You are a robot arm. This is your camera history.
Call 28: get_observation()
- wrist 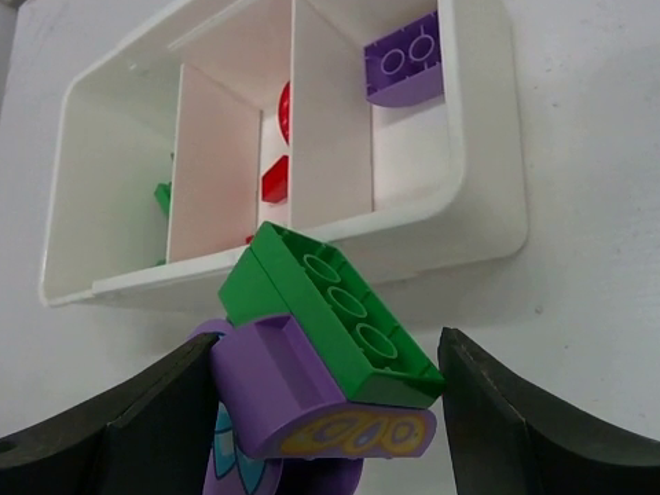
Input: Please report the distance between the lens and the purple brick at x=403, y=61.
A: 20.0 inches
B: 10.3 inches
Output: B: 10.3 inches
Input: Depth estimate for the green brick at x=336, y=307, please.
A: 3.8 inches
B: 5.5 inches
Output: B: 5.5 inches
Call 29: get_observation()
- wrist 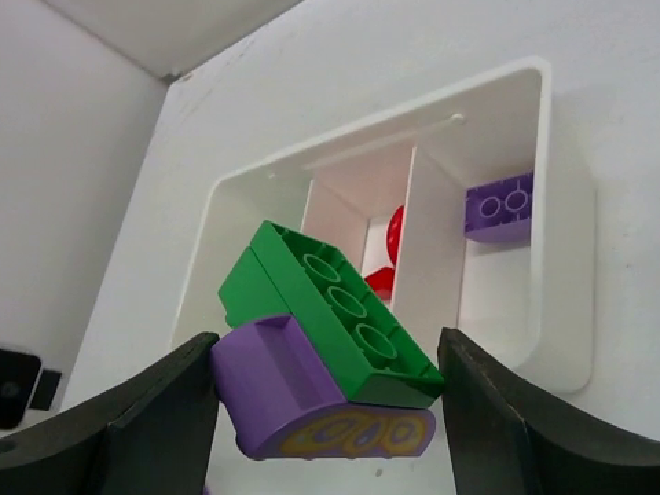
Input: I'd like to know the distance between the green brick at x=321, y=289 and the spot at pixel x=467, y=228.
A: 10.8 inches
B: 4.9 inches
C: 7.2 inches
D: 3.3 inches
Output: C: 7.2 inches
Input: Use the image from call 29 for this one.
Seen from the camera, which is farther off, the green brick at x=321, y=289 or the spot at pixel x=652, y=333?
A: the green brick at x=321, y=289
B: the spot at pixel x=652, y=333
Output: B: the spot at pixel x=652, y=333
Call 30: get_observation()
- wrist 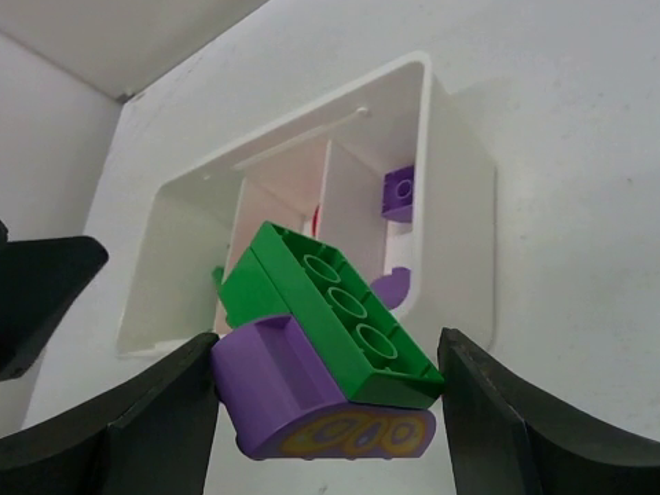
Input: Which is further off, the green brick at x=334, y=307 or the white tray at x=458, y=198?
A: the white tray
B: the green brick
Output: A: the white tray
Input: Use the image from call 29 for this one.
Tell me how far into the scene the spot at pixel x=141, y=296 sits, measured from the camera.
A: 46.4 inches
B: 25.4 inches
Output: B: 25.4 inches
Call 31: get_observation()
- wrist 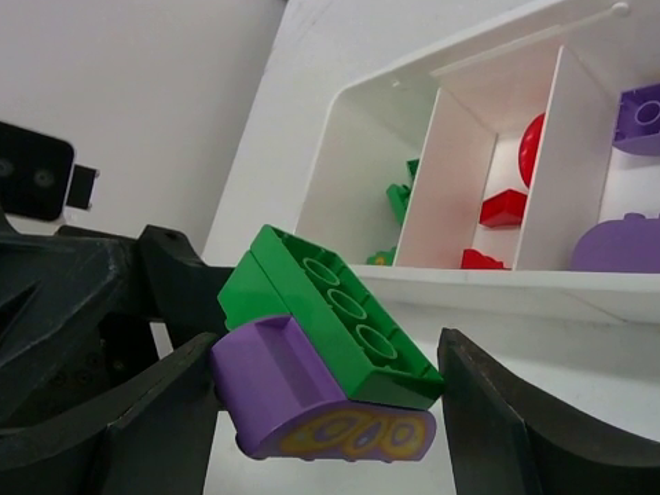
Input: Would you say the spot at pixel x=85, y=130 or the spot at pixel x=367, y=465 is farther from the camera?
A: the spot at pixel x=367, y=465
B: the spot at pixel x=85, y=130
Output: B: the spot at pixel x=85, y=130
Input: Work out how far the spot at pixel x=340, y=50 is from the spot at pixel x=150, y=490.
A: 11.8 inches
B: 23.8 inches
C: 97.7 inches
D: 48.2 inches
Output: B: 23.8 inches
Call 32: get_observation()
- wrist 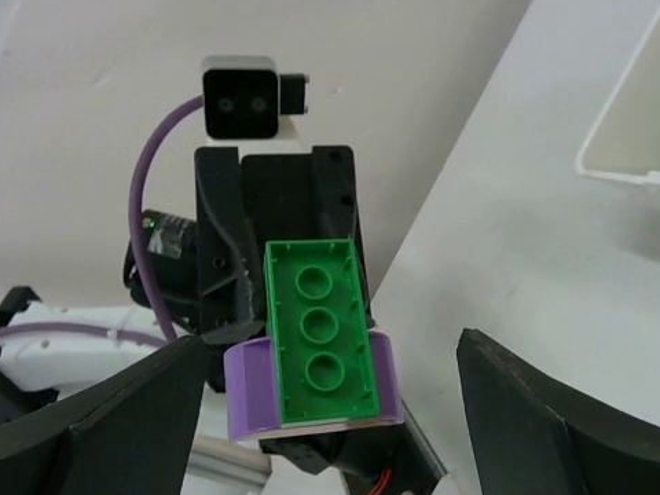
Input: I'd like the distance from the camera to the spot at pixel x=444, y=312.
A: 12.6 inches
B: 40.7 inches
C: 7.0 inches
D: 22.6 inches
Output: D: 22.6 inches
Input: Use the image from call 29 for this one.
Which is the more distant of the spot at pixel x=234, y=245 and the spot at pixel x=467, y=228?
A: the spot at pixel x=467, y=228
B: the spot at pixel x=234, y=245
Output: B: the spot at pixel x=234, y=245
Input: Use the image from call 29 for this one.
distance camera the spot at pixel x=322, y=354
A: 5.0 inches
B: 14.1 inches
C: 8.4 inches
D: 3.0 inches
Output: A: 5.0 inches
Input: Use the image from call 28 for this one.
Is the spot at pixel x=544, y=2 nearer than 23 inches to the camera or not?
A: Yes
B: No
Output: A: Yes
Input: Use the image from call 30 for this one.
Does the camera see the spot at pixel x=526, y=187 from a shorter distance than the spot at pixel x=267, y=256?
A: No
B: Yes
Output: A: No
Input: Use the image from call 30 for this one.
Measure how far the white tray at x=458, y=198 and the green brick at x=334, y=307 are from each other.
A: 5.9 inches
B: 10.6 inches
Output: A: 5.9 inches
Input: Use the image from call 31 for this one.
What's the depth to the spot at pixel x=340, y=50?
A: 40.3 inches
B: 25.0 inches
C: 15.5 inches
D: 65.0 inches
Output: B: 25.0 inches
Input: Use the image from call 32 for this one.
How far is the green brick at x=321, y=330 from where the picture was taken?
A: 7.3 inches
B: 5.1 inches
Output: A: 7.3 inches
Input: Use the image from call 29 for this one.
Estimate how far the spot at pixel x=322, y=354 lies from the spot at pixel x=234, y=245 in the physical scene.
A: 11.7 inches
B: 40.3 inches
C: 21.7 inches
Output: A: 11.7 inches
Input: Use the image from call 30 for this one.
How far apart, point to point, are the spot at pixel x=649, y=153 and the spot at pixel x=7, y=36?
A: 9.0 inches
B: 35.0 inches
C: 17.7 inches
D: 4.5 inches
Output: B: 35.0 inches
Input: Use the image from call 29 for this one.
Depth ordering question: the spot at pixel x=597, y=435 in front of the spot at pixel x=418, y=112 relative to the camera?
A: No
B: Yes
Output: B: Yes
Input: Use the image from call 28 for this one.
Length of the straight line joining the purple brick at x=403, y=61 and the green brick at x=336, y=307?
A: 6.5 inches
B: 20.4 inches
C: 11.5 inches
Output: A: 6.5 inches
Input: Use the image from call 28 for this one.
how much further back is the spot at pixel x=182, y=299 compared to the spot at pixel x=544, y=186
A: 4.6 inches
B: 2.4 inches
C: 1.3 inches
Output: B: 2.4 inches
